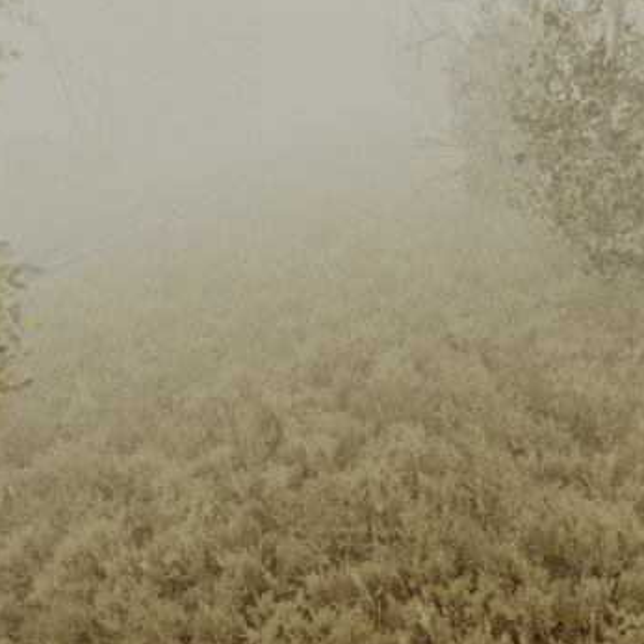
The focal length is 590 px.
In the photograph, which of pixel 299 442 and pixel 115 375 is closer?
pixel 299 442

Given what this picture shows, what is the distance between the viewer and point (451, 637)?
3890 millimetres

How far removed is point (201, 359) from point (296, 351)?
4.95 ft

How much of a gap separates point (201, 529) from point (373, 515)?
145cm

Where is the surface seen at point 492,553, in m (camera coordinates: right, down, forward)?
(1.27, 1.73, 4.18)

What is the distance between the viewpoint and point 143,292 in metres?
12.3

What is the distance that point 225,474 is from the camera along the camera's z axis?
6149mm

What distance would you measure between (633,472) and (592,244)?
2.82 m

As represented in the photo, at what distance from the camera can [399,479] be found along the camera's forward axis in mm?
4995

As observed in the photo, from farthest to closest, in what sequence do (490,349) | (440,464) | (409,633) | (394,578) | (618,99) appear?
(490,349), (618,99), (440,464), (394,578), (409,633)

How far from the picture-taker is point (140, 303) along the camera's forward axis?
11.4 metres

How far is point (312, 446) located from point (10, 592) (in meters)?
2.93

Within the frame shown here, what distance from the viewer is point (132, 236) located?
63.9ft

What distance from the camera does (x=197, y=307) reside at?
11.2 m

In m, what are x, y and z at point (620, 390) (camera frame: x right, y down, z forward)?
(2.88, 0.67, 5.54)

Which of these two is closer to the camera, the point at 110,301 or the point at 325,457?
the point at 325,457

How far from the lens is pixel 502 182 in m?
12.7

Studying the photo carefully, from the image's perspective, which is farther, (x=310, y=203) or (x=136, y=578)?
(x=310, y=203)

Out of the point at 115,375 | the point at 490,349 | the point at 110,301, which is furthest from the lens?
the point at 110,301
